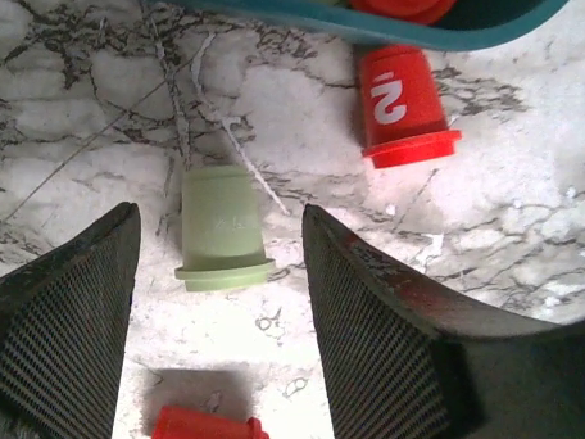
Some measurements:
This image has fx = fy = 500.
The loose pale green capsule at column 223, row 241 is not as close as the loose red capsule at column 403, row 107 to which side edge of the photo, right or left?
Right
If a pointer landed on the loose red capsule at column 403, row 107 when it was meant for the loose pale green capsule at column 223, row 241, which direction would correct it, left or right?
Left
